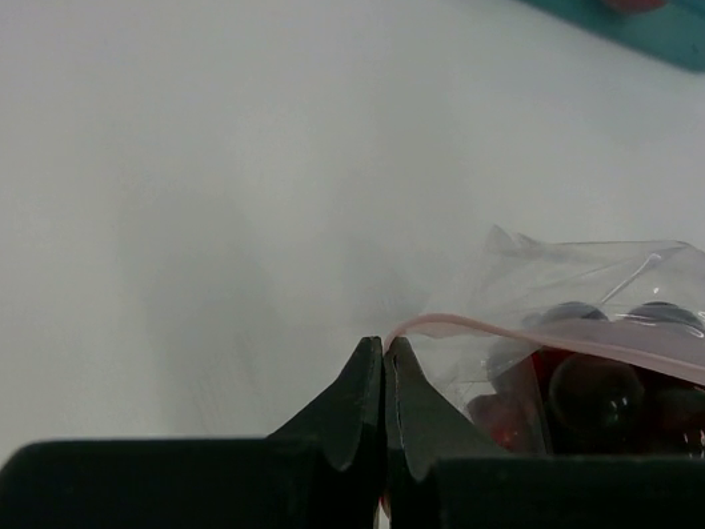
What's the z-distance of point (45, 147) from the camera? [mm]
314 mm from the camera.
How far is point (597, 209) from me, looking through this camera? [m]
I'd estimate 0.418 m.
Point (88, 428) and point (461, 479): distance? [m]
Approximately 0.305 m.
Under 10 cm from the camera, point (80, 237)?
Nope.
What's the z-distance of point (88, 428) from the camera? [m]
Around 0.286 m.
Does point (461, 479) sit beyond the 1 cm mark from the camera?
Yep.
